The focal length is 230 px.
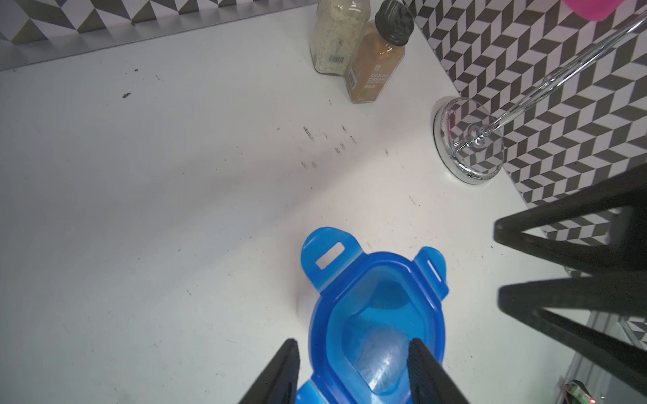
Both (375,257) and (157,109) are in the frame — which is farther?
(157,109)

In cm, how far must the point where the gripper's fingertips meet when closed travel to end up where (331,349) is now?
3.1

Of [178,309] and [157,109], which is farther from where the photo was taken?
[157,109]

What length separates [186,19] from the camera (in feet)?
0.896

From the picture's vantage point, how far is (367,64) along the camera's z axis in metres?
0.282

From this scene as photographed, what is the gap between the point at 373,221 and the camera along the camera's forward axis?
0.307m

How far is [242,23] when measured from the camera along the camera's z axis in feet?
0.974

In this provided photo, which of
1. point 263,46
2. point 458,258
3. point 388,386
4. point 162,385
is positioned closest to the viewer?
point 388,386

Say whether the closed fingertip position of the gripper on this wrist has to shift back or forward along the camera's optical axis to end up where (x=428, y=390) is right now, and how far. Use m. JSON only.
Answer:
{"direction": "back", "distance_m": 0.027}

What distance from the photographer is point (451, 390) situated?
0.066 metres

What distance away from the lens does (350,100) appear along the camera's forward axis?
1.098ft

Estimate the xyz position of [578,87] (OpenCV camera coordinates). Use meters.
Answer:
(0.389, -0.204, 0.376)

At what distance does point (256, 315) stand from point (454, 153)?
0.360 m

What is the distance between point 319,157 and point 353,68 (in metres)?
0.125

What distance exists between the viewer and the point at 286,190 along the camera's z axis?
0.889 ft

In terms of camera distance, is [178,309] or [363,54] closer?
[178,309]

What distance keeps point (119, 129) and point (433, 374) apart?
0.316m

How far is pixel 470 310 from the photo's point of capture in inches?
13.24

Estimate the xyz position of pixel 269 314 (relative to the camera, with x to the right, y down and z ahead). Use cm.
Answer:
(-7.7, 9.6, 23.7)

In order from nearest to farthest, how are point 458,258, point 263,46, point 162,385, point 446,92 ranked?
1. point 162,385
2. point 263,46
3. point 458,258
4. point 446,92

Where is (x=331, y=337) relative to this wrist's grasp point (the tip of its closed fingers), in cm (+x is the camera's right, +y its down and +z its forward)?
(-0.7, 1.0, 2.6)

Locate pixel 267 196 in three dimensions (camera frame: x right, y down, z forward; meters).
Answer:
(-0.088, -0.021, 0.261)

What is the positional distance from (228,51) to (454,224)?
386 millimetres

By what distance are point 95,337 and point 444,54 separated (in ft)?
2.240

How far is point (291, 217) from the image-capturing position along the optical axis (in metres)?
0.267

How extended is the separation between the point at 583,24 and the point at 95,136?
64.1 centimetres

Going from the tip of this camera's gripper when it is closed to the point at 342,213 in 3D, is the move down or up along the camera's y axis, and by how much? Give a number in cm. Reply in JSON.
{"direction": "up", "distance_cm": 5.3}
